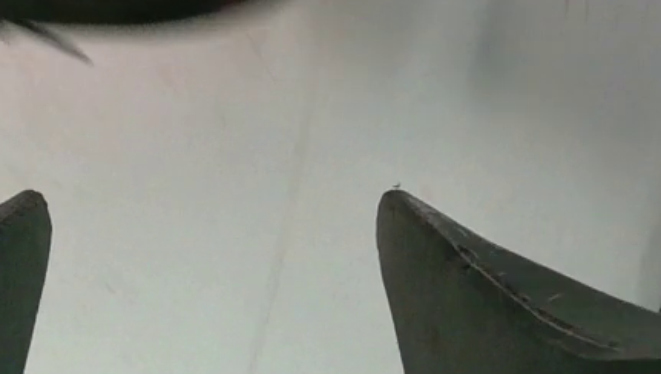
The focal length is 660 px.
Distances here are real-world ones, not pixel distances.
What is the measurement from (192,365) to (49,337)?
67mm

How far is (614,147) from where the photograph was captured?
0.173m

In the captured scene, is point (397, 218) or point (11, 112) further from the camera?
point (11, 112)

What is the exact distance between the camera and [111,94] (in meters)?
0.236

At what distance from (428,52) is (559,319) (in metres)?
0.118

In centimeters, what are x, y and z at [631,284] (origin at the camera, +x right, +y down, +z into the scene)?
(6.9, 2.2, 17.2)

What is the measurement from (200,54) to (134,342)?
104mm

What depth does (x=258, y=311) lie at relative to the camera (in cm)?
21.0

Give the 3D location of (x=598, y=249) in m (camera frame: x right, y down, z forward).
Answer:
(0.063, 0.014, 0.174)

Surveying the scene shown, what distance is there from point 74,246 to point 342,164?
0.113 m

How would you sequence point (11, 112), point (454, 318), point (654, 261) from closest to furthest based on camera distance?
point (454, 318), point (654, 261), point (11, 112)

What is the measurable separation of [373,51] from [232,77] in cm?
4.9

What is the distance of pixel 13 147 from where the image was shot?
257 mm

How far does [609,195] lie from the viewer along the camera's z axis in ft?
0.569

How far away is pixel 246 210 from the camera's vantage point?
21.3cm

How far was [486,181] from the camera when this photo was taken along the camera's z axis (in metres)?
0.184

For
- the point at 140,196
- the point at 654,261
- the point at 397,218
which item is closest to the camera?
the point at 397,218

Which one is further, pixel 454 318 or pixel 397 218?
pixel 397 218

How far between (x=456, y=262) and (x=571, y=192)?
8.1 centimetres

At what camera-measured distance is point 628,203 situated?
17.2 cm

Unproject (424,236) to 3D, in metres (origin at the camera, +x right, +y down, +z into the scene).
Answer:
(0.016, 0.009, 0.122)

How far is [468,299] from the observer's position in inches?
4.03

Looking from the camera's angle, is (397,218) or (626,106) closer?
(397,218)
